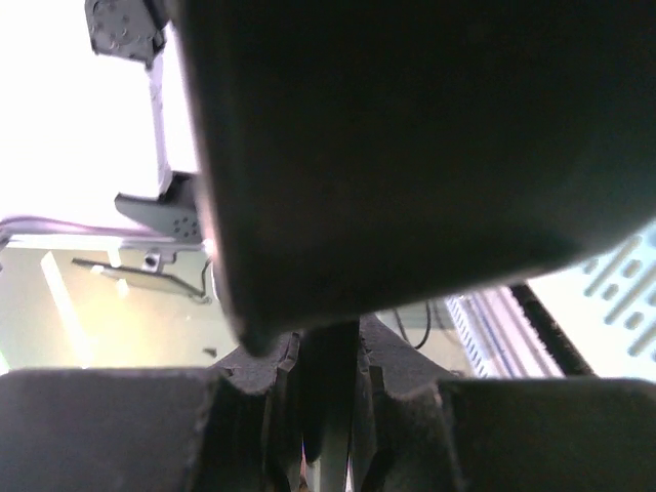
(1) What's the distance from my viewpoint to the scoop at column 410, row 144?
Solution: 5.1 cm
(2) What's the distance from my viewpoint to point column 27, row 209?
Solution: 91.9 cm
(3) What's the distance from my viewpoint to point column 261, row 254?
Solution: 5.6 cm
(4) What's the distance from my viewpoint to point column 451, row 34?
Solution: 4.5 cm
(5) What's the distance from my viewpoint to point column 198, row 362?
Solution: 136.7 cm
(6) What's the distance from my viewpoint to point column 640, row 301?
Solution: 25.7 cm
